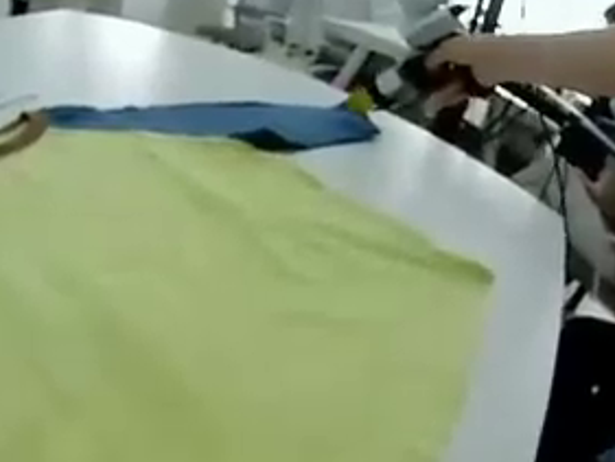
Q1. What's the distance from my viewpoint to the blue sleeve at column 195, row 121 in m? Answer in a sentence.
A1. From the lens, the blue sleeve at column 195, row 121 is about 0.458 meters away.

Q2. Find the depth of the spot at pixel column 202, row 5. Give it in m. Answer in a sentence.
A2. Seen from the camera, the spot at pixel column 202, row 5 lies at a depth of 3.238 meters.

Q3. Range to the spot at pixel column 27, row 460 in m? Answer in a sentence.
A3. The range from the camera to the spot at pixel column 27, row 460 is 0.140 meters.

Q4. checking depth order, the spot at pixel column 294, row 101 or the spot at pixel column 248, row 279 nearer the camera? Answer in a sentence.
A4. Of the spot at pixel column 294, row 101 and the spot at pixel column 248, row 279, the shallower in depth is the spot at pixel column 248, row 279.

